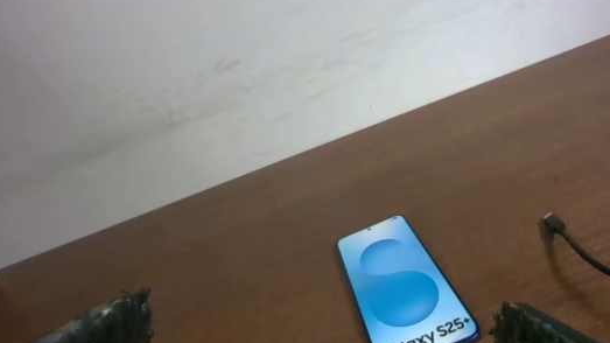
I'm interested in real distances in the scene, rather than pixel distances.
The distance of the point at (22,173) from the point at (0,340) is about 25.3cm.
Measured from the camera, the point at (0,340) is 48.1cm away.
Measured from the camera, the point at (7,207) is 63.5cm away.
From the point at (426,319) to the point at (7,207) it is 67.6cm.
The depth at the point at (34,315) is 50.1cm.
